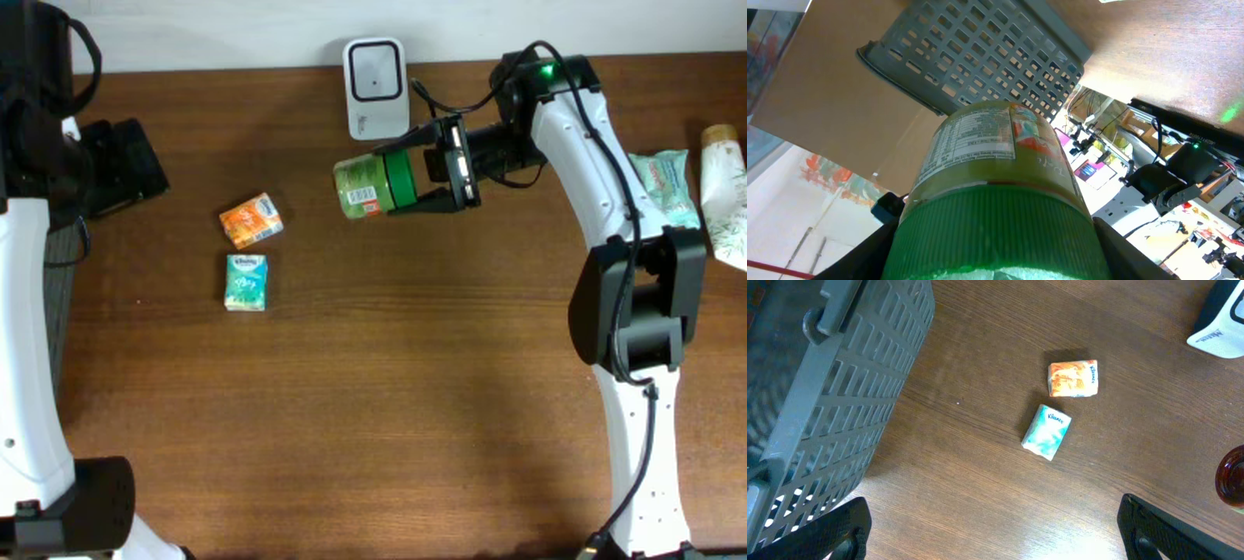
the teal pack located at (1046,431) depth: 0.392 m.
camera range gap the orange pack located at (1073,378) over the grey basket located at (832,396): 0.196 m.
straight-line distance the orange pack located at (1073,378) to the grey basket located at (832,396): 0.322 m.
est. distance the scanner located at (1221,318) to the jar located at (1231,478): 0.260 m.
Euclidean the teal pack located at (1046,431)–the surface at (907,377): 0.239 m.
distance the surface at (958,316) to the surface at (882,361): 0.191 m.
